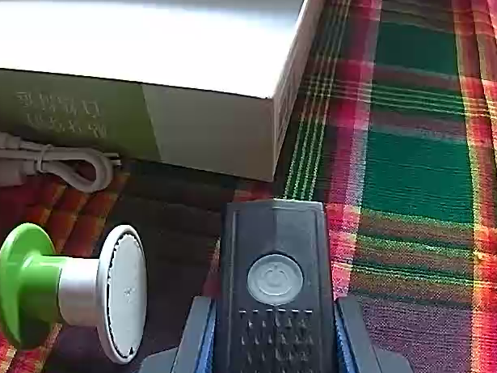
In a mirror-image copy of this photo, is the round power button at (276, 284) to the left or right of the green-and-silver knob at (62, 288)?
left
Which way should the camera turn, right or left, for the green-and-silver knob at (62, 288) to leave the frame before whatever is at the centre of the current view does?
right
